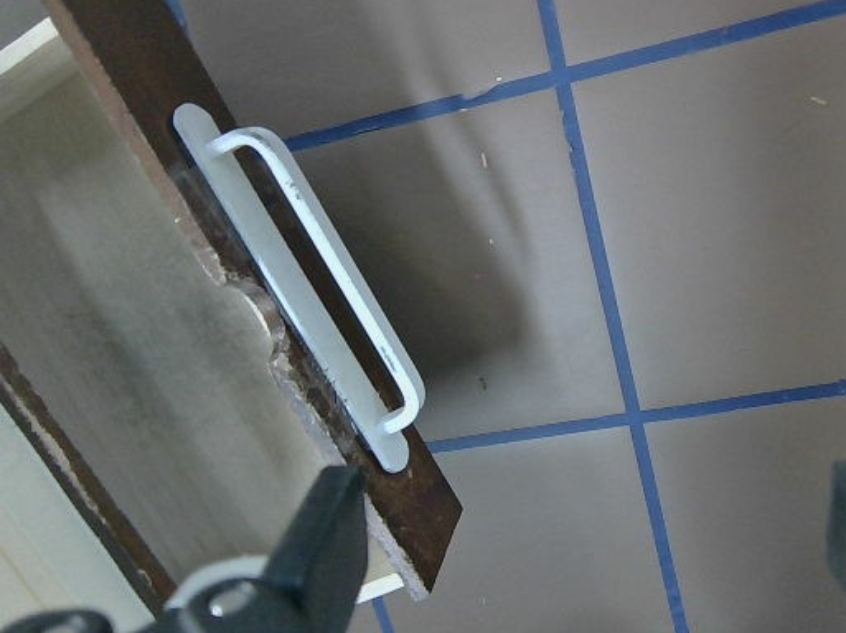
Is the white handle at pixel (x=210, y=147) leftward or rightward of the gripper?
Left.

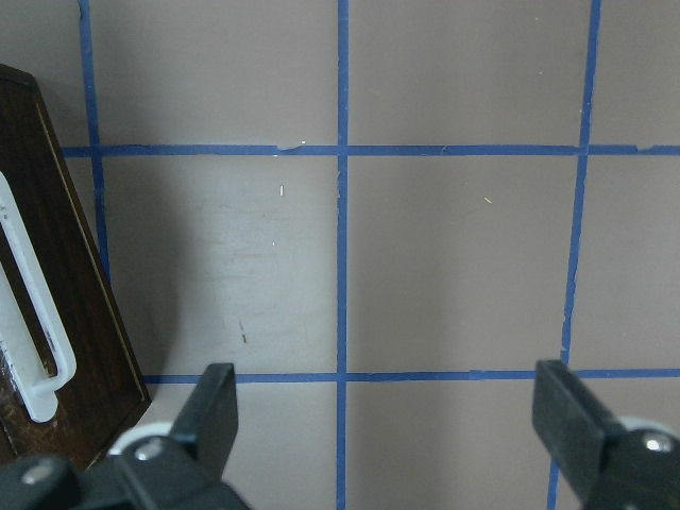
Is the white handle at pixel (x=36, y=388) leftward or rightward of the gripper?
Left.

